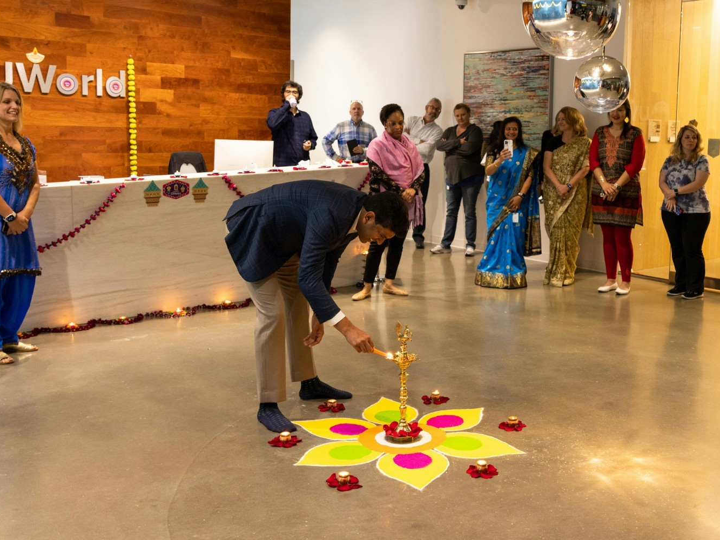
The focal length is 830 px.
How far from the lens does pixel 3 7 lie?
7.11 metres

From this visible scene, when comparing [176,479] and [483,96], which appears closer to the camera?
[176,479]

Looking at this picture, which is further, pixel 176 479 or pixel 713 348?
pixel 713 348

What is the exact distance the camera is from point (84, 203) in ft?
18.7

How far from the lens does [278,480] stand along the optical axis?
338 centimetres

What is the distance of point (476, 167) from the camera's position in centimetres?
902

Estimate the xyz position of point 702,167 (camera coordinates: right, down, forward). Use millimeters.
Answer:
(2758, -823, 6702)

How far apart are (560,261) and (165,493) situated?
5.02 meters

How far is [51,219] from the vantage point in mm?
5573

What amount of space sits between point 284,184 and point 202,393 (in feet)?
4.53

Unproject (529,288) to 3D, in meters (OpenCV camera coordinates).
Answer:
(1.50, 0.16, 7.35)

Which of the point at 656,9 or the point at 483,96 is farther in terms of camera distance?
the point at 483,96

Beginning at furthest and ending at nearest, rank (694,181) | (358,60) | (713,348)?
(358,60) → (694,181) → (713,348)

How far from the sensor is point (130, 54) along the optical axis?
8.00 m

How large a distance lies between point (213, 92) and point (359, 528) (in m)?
6.53

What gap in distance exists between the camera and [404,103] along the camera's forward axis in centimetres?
1032

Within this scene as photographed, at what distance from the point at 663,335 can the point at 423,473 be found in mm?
2926

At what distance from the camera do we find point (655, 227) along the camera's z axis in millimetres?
7835

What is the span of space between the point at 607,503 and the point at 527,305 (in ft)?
11.5

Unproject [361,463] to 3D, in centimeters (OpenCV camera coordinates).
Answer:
(1, 83, 356)

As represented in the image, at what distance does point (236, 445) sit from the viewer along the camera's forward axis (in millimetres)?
3753

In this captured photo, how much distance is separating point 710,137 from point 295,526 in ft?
19.0

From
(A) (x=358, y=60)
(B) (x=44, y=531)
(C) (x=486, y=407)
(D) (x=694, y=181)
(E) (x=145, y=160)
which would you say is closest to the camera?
(B) (x=44, y=531)
